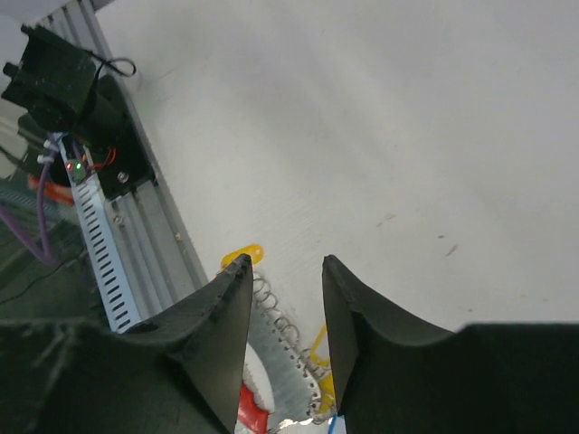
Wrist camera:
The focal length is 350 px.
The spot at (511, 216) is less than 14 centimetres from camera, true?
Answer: No.
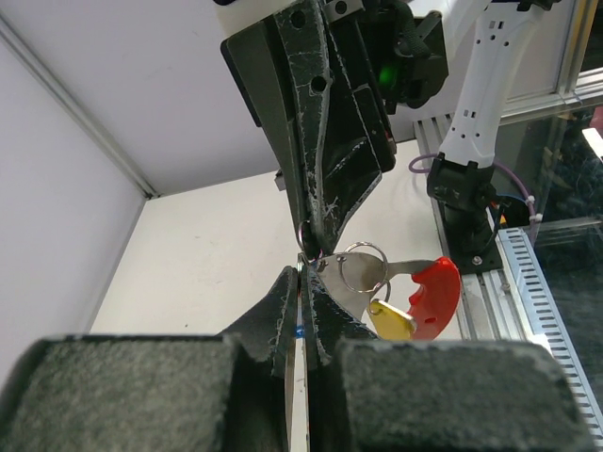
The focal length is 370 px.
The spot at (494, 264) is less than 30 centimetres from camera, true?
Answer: No.
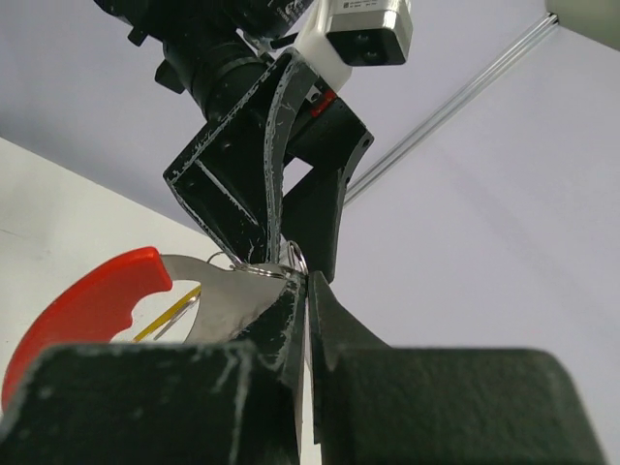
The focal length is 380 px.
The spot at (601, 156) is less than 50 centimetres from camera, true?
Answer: No.
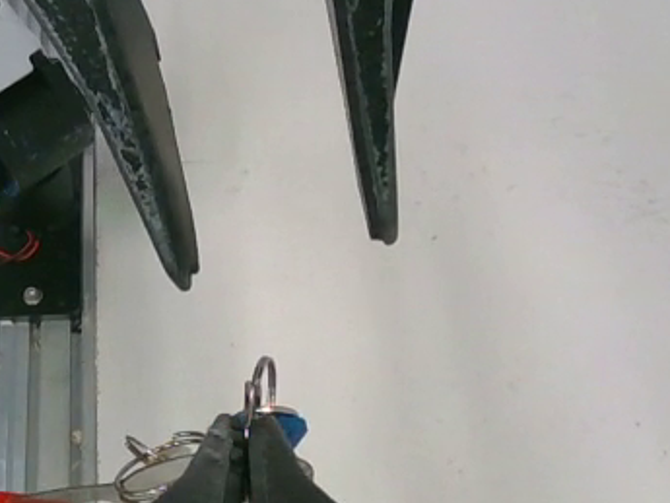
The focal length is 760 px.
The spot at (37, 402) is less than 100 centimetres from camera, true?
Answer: Yes.
